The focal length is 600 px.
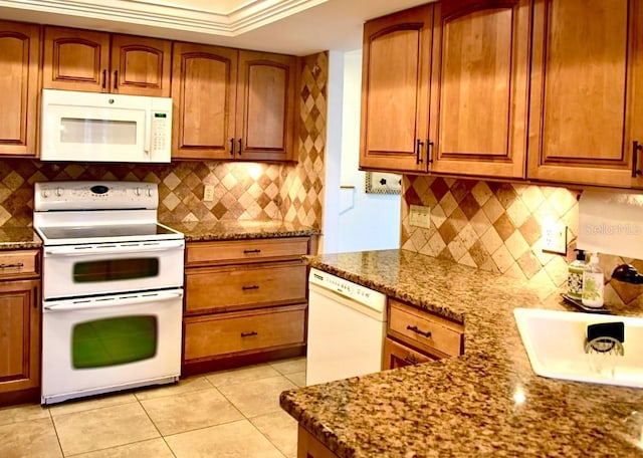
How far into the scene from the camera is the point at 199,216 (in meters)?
4.15

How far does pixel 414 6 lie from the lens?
8.88ft

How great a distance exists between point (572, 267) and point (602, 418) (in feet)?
3.47

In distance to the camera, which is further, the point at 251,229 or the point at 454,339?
the point at 251,229

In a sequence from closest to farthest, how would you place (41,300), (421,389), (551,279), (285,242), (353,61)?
(421,389) < (551,279) < (41,300) < (285,242) < (353,61)

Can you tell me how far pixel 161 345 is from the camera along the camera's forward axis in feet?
11.4

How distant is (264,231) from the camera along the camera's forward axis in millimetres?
3805

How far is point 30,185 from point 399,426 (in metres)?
3.19

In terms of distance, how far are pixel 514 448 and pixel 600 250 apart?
1.35 m

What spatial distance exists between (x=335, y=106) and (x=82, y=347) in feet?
6.82

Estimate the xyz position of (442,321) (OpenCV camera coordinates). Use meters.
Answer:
(0.43, 0.33, 2.14)

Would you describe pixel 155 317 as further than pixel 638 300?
Yes

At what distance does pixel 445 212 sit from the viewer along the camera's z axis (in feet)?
9.75

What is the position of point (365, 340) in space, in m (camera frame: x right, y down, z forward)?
(0.19, 0.47, 2.56)

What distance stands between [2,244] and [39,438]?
0.95m

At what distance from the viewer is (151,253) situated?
11.1ft

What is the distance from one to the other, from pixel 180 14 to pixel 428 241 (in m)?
1.82

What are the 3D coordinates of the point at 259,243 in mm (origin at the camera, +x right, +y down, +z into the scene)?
(-384, 91, 3760)

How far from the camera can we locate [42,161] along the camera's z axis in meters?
3.41

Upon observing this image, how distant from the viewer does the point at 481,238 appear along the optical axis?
9.07 feet

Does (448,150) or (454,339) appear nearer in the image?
(454,339)

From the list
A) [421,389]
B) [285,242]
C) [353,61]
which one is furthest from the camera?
[353,61]

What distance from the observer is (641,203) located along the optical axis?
2.04 meters
